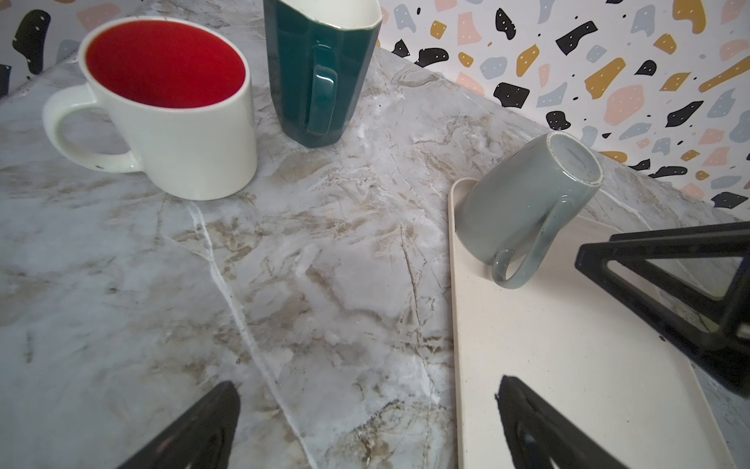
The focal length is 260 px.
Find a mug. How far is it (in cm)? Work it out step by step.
Pixel: (535, 191)
Endpoints: (488, 172), (559, 229)
Size in pixels = sqrt((559 - 488)^2 + (229 - 172)^2) = 91 px
True size ≈ 7.0 cm
Distance = focal length * true size / size in pixels = 260 * 7.0 / 91 = 20.0 cm
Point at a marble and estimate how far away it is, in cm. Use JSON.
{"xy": [282, 289], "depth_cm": 19.6}
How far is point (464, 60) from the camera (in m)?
0.410
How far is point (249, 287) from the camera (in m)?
0.190
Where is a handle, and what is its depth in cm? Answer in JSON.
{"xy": [71, 100], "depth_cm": 14.1}
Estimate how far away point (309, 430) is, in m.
0.163
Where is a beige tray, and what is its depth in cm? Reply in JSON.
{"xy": [553, 333], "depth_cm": 24.7}
